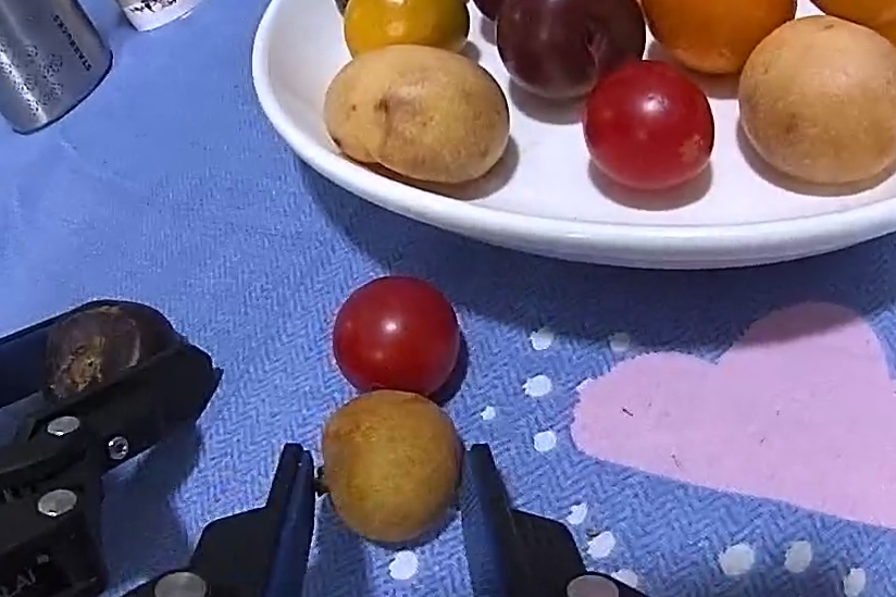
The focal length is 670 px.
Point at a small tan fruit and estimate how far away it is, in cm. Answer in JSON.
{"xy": [394, 449], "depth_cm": 11.8}
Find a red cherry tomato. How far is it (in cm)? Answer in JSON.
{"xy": [394, 336], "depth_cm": 13.4}
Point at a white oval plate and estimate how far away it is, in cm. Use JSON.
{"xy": [545, 189], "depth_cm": 15.9}
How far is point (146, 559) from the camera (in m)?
0.143
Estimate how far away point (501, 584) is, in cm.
8.2
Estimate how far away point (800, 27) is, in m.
0.121
